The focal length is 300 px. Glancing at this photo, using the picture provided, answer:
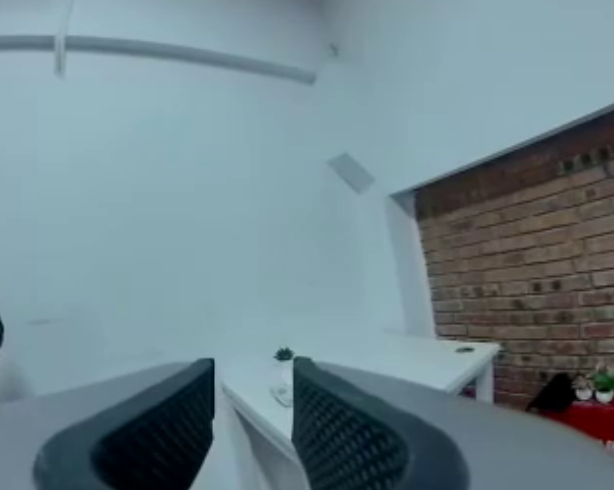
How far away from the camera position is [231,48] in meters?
1.14

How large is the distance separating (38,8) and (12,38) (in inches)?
7.01

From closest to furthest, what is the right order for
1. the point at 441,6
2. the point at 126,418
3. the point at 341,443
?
the point at 126,418 < the point at 341,443 < the point at 441,6

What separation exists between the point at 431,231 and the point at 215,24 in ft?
4.61

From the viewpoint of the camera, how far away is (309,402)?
101mm

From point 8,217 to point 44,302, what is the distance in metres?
0.30

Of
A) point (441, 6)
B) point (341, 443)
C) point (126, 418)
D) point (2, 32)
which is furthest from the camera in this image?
point (441, 6)

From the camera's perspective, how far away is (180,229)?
3.234 feet

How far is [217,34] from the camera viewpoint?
1.11m

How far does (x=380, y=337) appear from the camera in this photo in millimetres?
1342

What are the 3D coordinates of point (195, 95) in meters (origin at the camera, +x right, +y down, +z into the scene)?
(-0.454, -0.627, 1.088)

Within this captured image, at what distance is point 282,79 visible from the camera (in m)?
1.36

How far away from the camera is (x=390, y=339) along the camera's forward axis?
1.30 m

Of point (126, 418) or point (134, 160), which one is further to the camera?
point (134, 160)

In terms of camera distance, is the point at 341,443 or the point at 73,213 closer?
the point at 341,443

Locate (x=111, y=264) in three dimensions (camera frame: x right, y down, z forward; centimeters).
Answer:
(-62.9, 7.6, 83.8)

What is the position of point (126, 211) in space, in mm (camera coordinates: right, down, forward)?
(-607, -106, 887)

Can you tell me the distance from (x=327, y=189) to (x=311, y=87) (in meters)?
0.58

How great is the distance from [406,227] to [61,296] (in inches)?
56.32

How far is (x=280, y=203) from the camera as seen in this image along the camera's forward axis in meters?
1.24

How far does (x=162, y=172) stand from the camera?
3.192ft

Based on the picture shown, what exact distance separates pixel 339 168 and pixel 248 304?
765 mm
